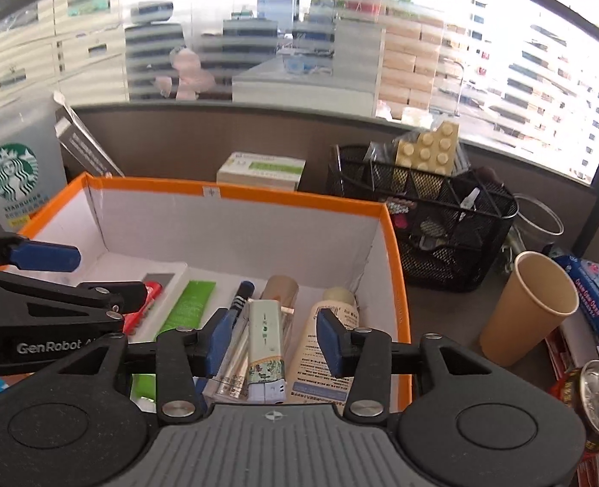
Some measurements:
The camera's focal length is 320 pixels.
Give me the range from the camera to the spot at (221, 195). (Unit: inches) Tell me briefly.

That's 10.0 inches.

Give me the range from the camera to the spot at (240, 126). (Unit: inches) Tell me briefly.

That's 14.1 inches.

Give me the range from the camera to the spot at (228, 159). (Unit: inches) Tell me briefly.

That's 14.4 inches.

Give me the range from the camera to the spot at (335, 330). (Unit: inches) Tell me briefly.

That's 4.5 inches.

Give me the range from the camera to the spot at (433, 126). (Unit: inches) Tell me briefly.

That's 12.8 inches.

Give me the range from the camera to the spot at (354, 41). (Unit: inches) Tell me briefly.

That's 11.3 inches.

Estimate how far the spot at (240, 126) lies from the spot at (354, 41) in the physical scene. (Unit: inches) Tell me briefly.

Estimated: 6.5 inches.

